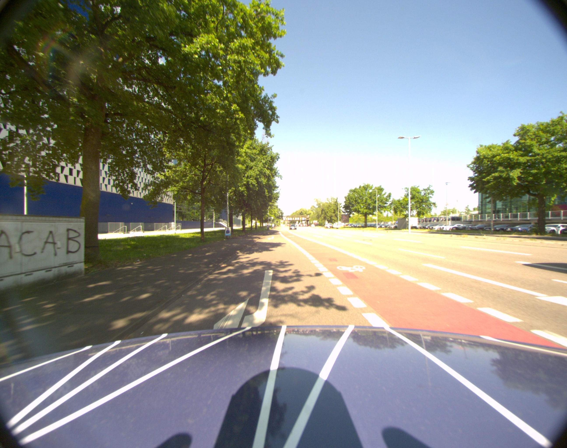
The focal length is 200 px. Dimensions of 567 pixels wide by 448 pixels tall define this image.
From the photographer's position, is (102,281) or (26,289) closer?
(26,289)

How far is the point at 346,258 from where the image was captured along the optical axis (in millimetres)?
9052

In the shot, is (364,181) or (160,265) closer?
(160,265)

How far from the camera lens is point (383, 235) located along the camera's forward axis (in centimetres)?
2316

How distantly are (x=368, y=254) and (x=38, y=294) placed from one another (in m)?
11.1

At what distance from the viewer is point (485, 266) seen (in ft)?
22.9

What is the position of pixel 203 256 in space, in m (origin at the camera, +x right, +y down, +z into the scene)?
(-4.06, 1.53, 10.01)

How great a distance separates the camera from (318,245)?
14.6 m

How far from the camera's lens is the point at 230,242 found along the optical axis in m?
17.7

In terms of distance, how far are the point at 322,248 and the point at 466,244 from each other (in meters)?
9.33

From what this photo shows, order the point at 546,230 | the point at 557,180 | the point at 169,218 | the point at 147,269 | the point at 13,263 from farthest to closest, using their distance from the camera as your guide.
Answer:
the point at 169,218 > the point at 546,230 > the point at 557,180 > the point at 147,269 > the point at 13,263

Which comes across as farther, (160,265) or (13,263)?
(160,265)

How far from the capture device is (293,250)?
12.8 metres

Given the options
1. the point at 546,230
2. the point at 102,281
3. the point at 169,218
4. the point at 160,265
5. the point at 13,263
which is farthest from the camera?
the point at 169,218

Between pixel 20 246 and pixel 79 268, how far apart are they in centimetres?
141

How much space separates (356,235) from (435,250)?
42.6ft

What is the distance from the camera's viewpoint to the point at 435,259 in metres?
8.32

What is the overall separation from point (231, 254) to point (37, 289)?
21.9 ft

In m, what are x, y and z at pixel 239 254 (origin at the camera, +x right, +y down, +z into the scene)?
(-2.54, 1.61, 11.23)

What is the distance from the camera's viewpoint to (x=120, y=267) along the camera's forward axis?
6995mm

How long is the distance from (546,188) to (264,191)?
1098 inches

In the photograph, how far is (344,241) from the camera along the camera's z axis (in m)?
17.3

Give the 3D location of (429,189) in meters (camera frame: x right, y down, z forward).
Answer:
(27.61, -6.97, 37.92)
